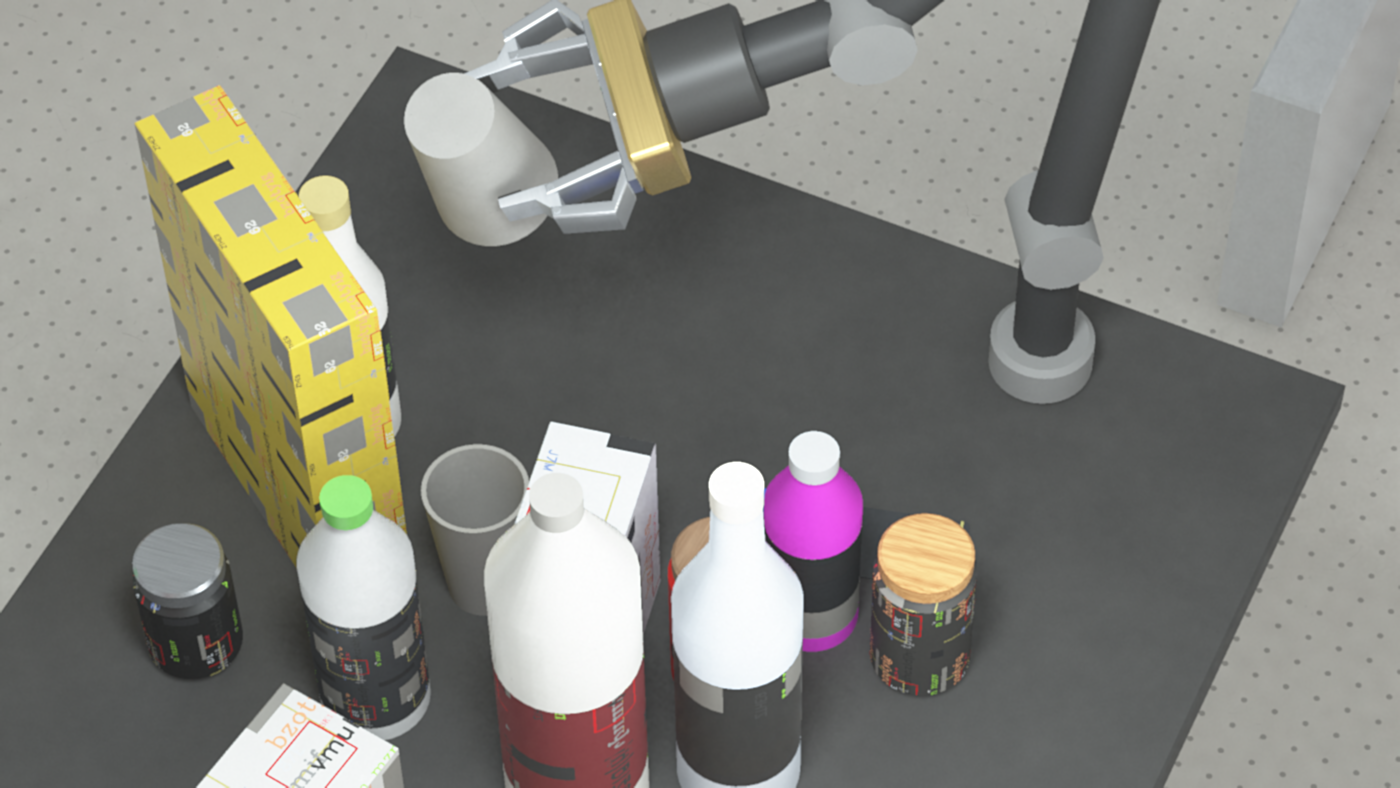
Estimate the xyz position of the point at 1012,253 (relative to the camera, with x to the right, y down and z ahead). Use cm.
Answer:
(31.2, -14.0, 377.6)

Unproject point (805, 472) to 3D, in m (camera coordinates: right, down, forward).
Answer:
(0.063, 0.047, 2.252)

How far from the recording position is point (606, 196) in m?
2.604

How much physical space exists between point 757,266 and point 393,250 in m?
0.248

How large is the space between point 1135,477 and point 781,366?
0.247m

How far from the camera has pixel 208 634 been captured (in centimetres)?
233.3

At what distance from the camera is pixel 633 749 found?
2.242 metres

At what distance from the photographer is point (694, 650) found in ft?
7.125

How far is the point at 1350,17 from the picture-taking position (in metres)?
3.520

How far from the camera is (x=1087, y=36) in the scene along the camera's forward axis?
224.4 centimetres

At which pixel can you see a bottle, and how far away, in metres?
[818, 536], 2.281 metres

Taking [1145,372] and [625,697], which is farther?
[1145,372]

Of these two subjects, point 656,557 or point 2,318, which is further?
point 2,318

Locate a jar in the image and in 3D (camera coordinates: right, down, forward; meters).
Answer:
[187, 601], at (-0.312, 0.126, 2.302)

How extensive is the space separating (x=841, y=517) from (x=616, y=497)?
13.7 cm

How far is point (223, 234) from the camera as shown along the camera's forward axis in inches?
87.24

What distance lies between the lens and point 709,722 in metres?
2.224

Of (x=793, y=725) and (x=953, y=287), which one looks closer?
(x=793, y=725)

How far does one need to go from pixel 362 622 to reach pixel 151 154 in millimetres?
308
